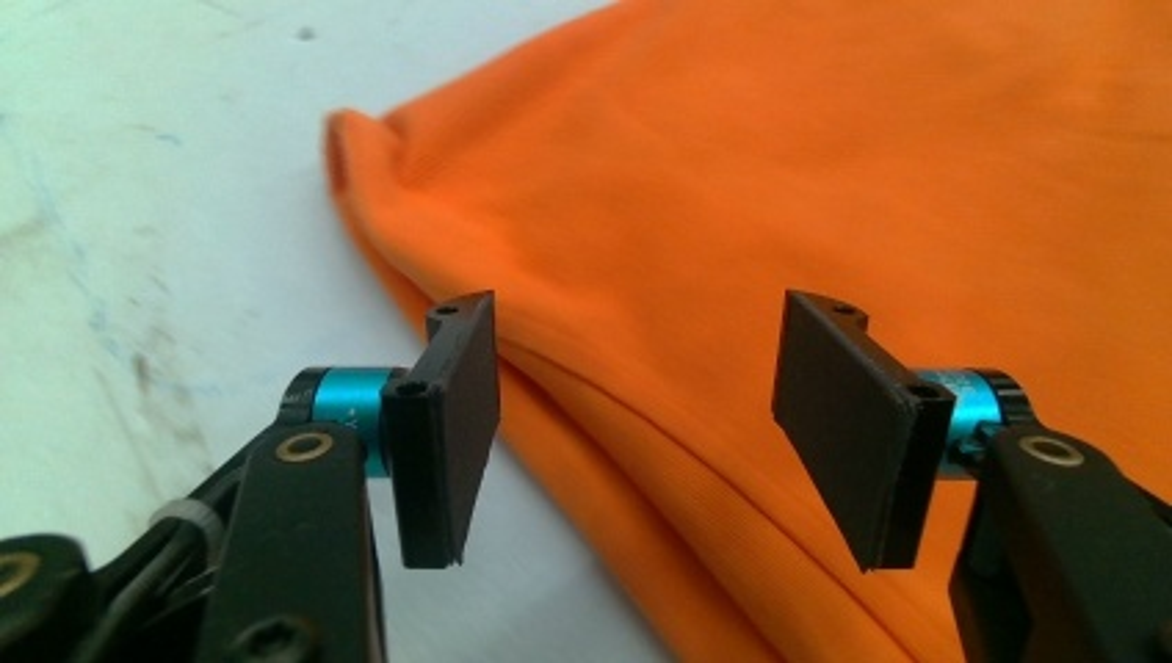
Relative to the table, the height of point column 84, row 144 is 0 mm.
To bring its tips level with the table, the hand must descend 34 mm.
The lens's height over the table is 136 mm.
